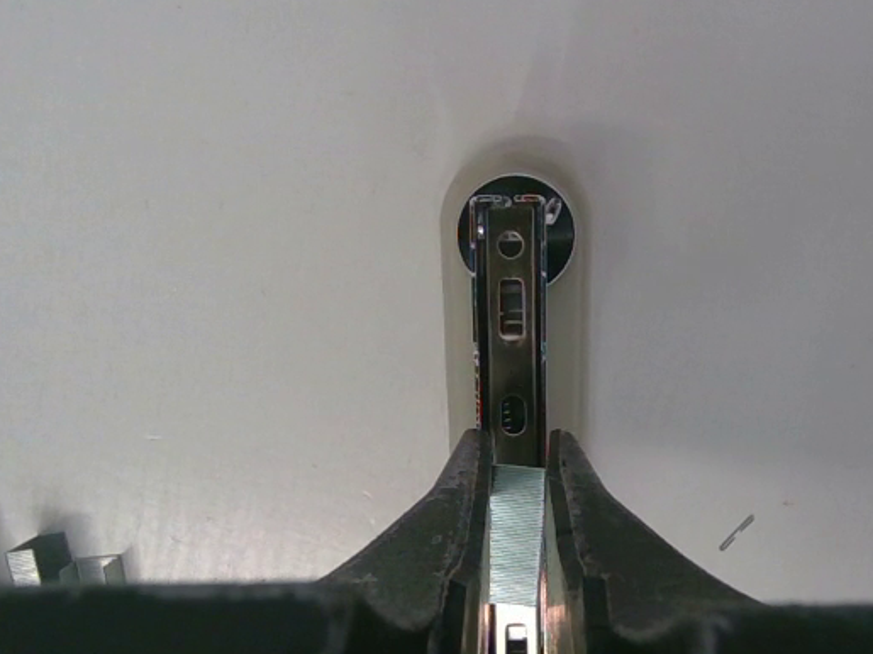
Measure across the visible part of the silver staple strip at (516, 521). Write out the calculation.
Actual size ≈ 2.7 cm
Opposite edges: (516, 466), (516, 604)
Size in the image = 604 - 466 = 138 px
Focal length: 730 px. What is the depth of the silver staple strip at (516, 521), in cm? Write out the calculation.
Distance = focal length · actual size / size in the image = 730 · 2.7 / 138 = 14.3 cm
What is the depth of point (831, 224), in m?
0.181
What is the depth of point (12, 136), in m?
0.180
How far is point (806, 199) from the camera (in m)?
0.180
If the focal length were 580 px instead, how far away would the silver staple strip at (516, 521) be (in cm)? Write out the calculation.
Distance = focal length · actual size / size in the image = 580 · 2.7 / 138 = 11.3 cm
